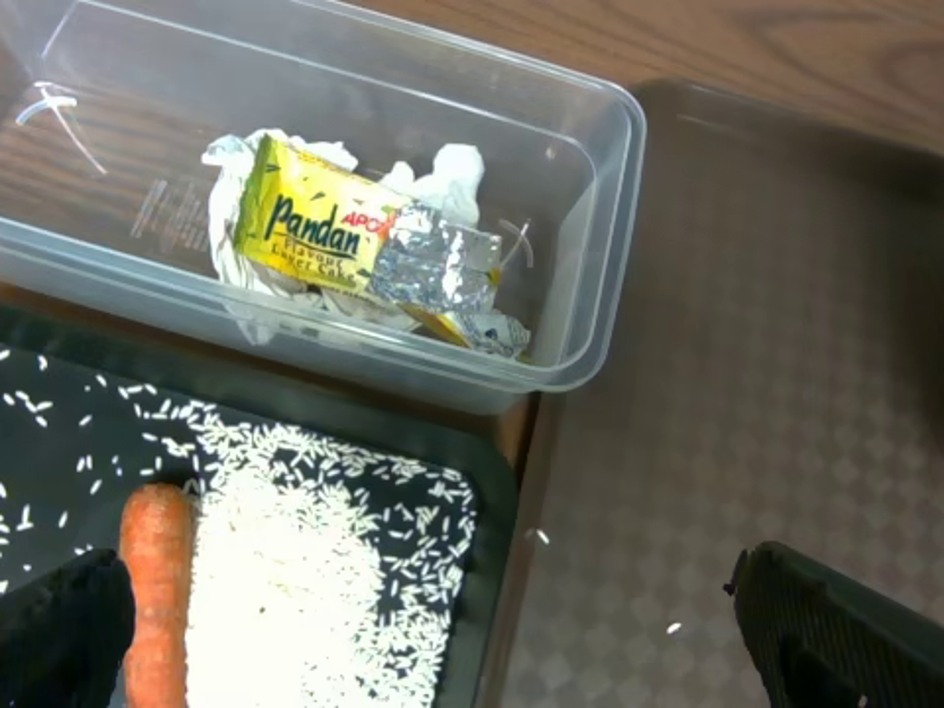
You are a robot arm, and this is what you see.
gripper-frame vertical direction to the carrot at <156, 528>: down
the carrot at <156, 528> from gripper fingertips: 193 millimetres
